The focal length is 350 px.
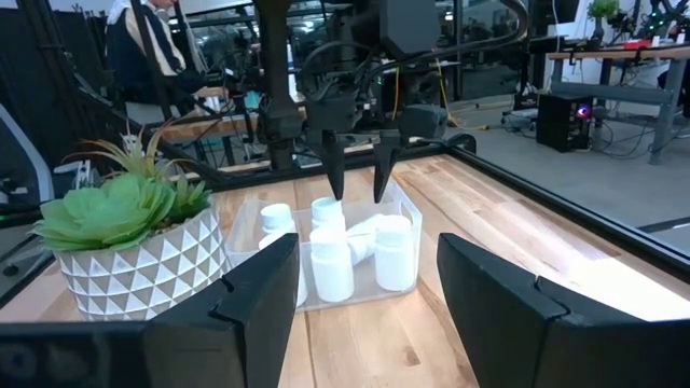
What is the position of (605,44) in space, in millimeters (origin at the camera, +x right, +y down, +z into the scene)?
(2431, -1378, 3222)

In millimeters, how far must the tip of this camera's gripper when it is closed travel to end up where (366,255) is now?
238

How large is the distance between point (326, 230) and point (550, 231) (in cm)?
31.0

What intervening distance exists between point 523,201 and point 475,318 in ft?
1.712

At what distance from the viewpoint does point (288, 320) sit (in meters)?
0.092

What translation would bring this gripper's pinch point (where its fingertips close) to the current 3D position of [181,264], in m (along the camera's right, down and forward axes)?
(-0.145, 0.041, 0.181)

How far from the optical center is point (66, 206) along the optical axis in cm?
27.3

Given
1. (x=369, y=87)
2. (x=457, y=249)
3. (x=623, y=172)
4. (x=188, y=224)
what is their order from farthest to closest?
(x=623, y=172)
(x=369, y=87)
(x=188, y=224)
(x=457, y=249)

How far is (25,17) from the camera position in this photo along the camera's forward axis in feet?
1.873

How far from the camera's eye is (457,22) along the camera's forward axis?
4219mm

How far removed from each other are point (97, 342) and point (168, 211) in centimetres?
29.6

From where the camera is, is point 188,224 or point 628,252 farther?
point 628,252

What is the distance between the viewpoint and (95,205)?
27.9cm

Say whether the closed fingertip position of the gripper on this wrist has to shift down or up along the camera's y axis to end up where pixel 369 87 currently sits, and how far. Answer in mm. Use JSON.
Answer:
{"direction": "up", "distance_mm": 127}

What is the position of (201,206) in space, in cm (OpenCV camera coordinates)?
(-13.3, 1.2, 32.8)

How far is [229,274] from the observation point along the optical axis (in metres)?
0.078

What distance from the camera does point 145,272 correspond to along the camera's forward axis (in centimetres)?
27.3

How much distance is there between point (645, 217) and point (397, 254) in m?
2.555

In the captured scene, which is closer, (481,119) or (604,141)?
(604,141)

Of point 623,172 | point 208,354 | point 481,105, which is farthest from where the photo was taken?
point 481,105

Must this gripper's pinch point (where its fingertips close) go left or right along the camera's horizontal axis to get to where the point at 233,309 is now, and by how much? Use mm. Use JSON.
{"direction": "left", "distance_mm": 30}

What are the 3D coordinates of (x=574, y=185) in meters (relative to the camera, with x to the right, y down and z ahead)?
(1.716, -0.054, 2.592)

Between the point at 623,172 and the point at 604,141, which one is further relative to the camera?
the point at 604,141

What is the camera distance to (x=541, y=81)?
3.674 metres

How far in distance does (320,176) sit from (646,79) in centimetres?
343.8

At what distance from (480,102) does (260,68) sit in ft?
16.604

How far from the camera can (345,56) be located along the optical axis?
345 millimetres
